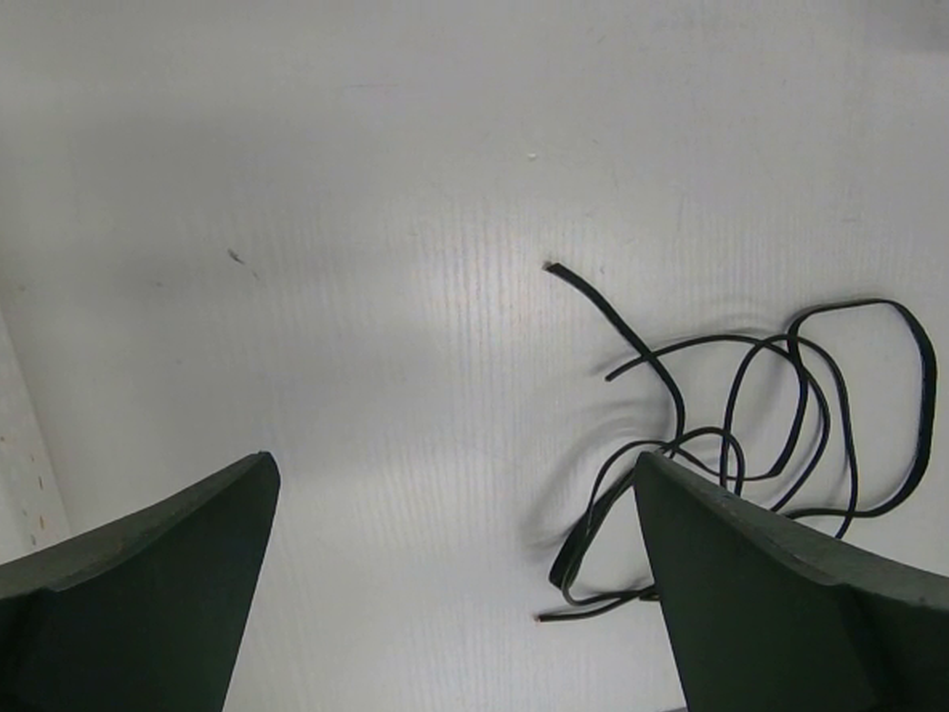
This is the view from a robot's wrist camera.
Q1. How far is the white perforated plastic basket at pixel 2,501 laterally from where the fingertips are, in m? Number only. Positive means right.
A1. -0.133

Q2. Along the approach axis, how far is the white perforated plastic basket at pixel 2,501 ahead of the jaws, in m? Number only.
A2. 0.010

